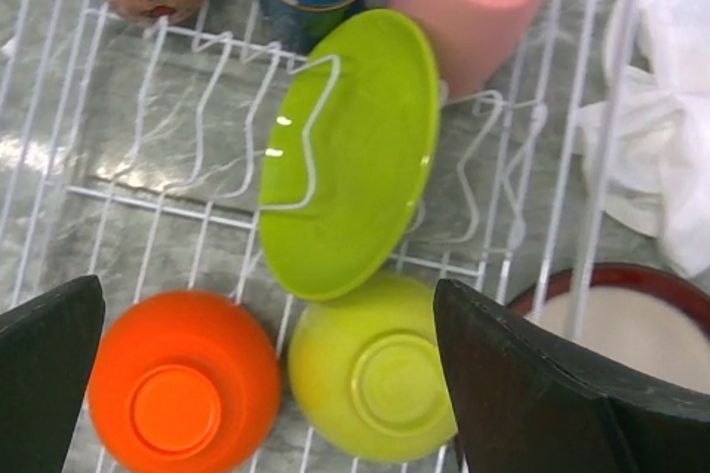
Tell me whether the orange bowl at (187, 374) is left or right of the end effector.
=> Left.
What is the remaining forward travel for the fingers to reach the orange bowl at (187, 374)?
=> 4.7 cm.
From fingertips to the lime green bowl at (365, 366), what's the distance?
=> 16.6 cm.
In which lateral direction, left or right, does the lime green plate at (371, 134) sit relative to the gripper?
=> Right.
